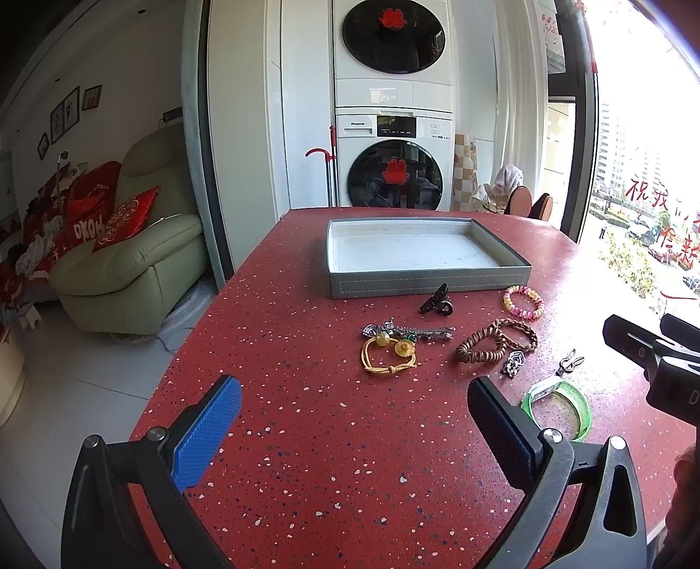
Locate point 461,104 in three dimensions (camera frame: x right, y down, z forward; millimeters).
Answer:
(623, -1115, 1159)

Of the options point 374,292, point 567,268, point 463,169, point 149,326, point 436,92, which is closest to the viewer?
point 374,292

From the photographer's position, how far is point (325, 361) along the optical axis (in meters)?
0.253

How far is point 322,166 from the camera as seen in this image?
1.266m

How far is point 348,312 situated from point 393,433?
0.527ft

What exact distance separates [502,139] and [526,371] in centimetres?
139.1

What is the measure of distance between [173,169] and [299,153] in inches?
28.64

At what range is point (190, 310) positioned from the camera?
1211mm

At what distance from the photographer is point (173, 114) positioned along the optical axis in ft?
4.386

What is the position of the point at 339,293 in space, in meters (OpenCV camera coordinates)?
(-0.017, -0.007, 0.333)

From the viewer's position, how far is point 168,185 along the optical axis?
1.134m

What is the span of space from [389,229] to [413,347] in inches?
12.16

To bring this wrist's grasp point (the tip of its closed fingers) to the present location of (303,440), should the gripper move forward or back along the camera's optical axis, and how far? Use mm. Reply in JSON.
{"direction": "forward", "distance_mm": 53}

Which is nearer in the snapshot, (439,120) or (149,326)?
(149,326)

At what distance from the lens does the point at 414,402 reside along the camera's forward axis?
0.688 ft

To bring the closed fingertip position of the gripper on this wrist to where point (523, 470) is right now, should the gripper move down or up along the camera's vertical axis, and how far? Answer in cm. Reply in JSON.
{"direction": "down", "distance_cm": 1.7}

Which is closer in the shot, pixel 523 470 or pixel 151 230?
pixel 523 470

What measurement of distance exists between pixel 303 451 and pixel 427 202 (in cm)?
140.2

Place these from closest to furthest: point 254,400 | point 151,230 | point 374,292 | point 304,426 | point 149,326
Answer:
point 304,426 → point 254,400 → point 374,292 → point 151,230 → point 149,326

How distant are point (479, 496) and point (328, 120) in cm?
144.2

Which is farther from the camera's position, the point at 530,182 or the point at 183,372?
the point at 530,182

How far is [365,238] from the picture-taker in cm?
49.5

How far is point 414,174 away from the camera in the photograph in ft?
4.135

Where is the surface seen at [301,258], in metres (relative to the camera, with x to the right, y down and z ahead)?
(-0.087, -0.070, 0.446)

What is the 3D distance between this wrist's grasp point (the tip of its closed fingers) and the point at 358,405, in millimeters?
96

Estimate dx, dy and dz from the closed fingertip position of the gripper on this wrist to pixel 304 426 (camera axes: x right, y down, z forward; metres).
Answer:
(-0.038, 0.066, 0.064)

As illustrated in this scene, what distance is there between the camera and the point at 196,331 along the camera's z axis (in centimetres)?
29.1
